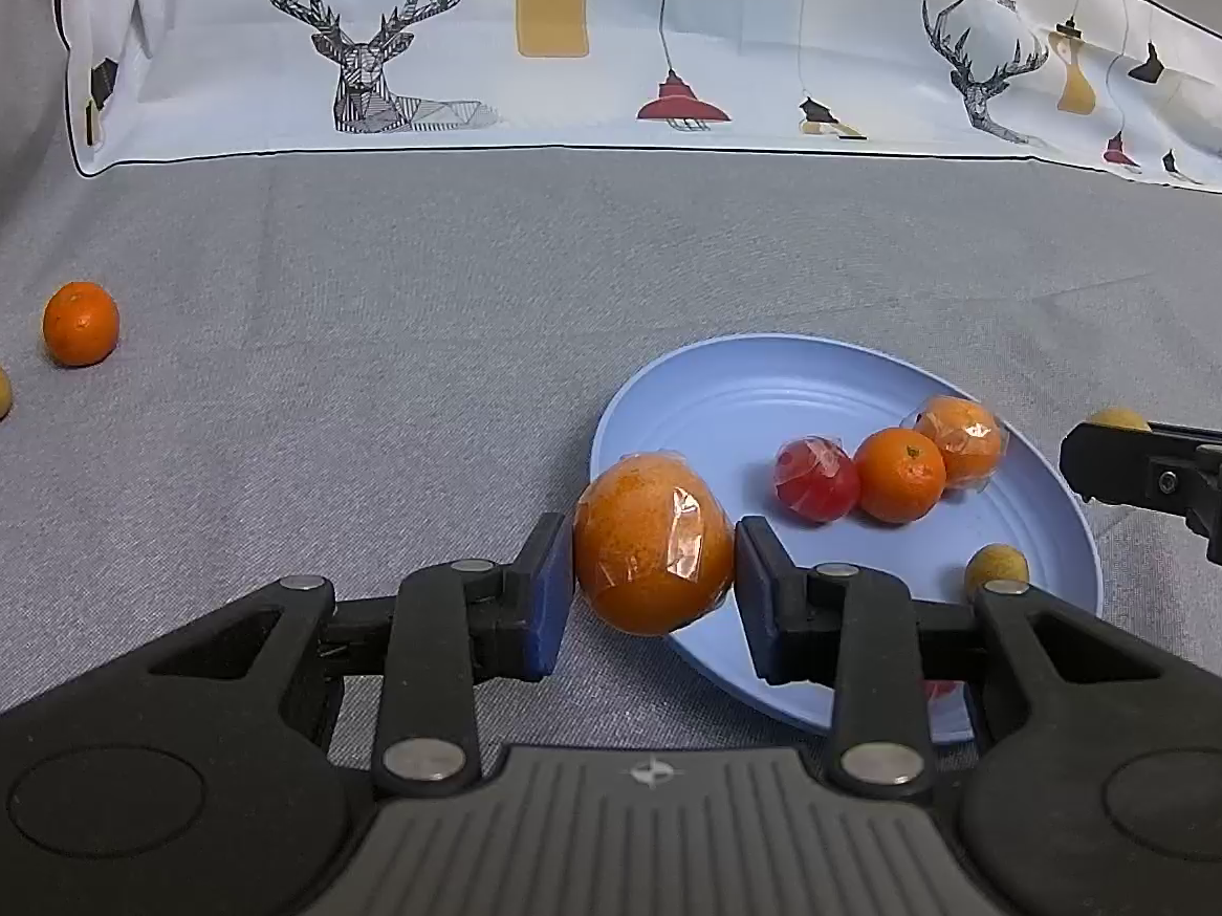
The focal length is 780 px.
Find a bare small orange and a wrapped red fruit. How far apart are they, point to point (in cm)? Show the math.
Bare small orange: at (899, 476), depth: about 28.2 cm
Wrapped red fruit: at (819, 479), depth: about 28.1 cm
Gap in the image plane: about 3.2 cm
Depth gap = 28.2 - 28.1 = 0.1 cm
Straight-line distance = sqrt(gap in the image plane^2 + depth gap^2) = sqrt(3.2^2 + 0.1^2) = 3.2 cm
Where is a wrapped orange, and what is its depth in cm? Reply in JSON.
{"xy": [962, 439], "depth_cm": 30.2}
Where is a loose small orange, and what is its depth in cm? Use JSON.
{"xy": [82, 324], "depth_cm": 26.6}
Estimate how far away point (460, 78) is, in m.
0.578
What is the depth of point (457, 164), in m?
0.489
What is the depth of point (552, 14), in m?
0.607
